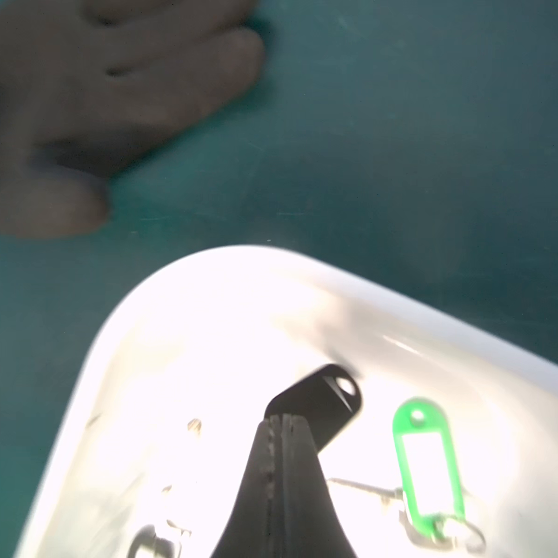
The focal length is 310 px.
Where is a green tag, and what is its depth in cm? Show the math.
Location: (425, 450)
Edge pixels: (400, 474), (456, 464)
Size in pixels = √((456 - 400)² + (474 - 464)²) = 57 px
Actual size ≈ 2.1 cm
Depth = focal length × actual size / size in pixels = 310 × 2.1 / 57 = 11.4 cm
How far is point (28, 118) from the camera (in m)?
0.148
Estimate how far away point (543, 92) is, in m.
0.127
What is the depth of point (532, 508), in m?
0.112
